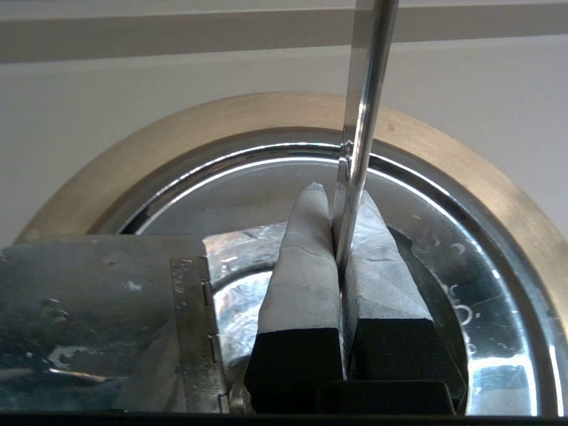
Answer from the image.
### As seen in the photo, which lies farther from the camera: pixel (x=247, y=246) or pixel (x=235, y=68)?
pixel (x=235, y=68)

### how far away is pixel (x=313, y=122) from the camera in this shot
(in cm) Number only.
25.0

### What's the camera's distance to pixel (x=273, y=129) in cm? Number only.
24.5

### So which is further, pixel (x=189, y=175) or pixel (x=506, y=125)?
pixel (x=506, y=125)

### what depth is pixel (x=248, y=21) at
(in cm) Number only.
25.6

### Pixel (x=248, y=21) to pixel (x=247, y=246), how far in cm? Number only.
15.2

